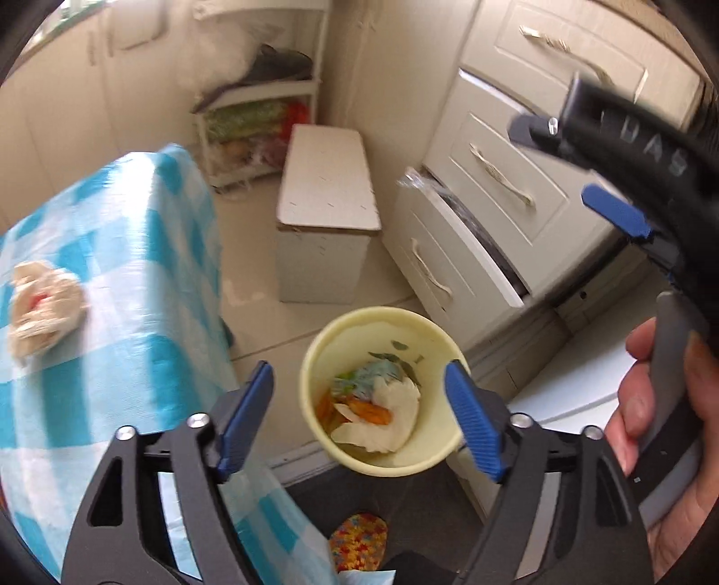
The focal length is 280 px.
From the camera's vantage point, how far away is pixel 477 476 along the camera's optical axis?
1.249 ft

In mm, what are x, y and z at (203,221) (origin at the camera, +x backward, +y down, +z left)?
(-347, -103, 222)

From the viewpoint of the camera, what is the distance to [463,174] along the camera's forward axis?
0.422 meters

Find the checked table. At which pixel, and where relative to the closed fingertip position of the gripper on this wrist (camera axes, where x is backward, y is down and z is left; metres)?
(148, 252), offset (-0.022, -0.063, 0.146)

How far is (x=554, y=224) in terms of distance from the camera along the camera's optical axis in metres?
0.300

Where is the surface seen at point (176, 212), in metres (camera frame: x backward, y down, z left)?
(-0.233, -0.083, 0.187)

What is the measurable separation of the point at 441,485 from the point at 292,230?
0.587 m

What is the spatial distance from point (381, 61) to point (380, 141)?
0.680ft

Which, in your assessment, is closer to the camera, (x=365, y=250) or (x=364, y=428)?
(x=364, y=428)

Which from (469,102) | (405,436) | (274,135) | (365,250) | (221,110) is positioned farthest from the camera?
(274,135)

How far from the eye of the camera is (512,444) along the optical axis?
2.48 inches

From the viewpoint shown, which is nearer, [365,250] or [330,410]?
[330,410]

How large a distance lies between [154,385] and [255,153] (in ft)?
2.679

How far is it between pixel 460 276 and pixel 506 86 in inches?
12.94

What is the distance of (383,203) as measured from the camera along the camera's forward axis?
669 millimetres

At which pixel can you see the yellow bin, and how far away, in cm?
[315,360], 32.3 cm

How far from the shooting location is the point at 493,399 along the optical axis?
84mm

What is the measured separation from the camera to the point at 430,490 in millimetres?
461

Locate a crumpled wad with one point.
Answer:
[45,311]

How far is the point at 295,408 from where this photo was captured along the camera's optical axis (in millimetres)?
513
